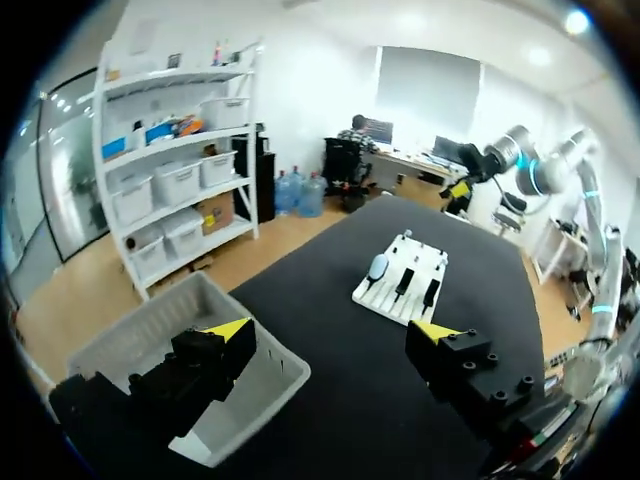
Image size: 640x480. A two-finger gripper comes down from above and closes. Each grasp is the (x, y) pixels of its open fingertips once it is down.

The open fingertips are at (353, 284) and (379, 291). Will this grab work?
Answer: No

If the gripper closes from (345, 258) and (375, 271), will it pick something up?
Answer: No

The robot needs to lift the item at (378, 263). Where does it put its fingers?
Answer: [[366, 267], [386, 276]]

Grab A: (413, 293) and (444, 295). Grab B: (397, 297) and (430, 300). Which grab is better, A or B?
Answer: A

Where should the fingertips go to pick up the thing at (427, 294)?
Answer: [[419, 290], [439, 301]]

